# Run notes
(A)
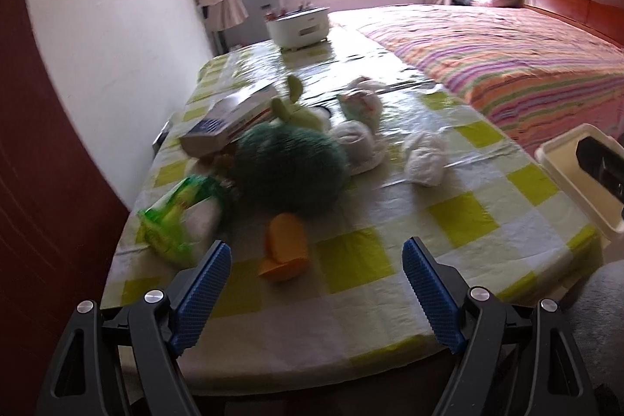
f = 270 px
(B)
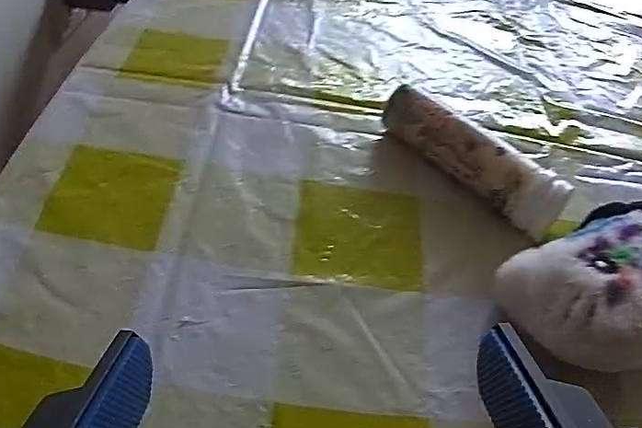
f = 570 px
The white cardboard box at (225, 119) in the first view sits 257 mm from the camera.
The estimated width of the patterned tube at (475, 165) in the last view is 30 mm.
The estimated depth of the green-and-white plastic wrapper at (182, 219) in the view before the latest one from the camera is 225 mm.
